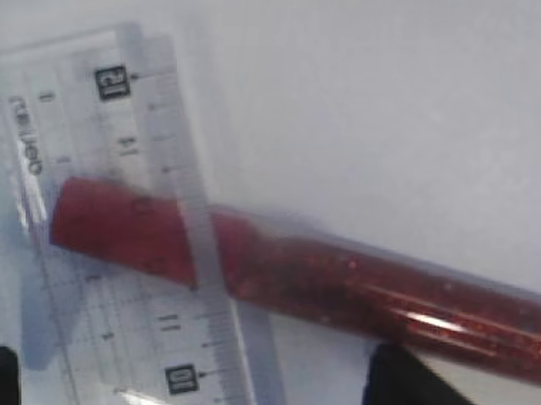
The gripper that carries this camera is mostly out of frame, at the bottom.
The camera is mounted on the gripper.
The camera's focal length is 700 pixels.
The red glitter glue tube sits 5.4 cm from the gripper's fingertips.
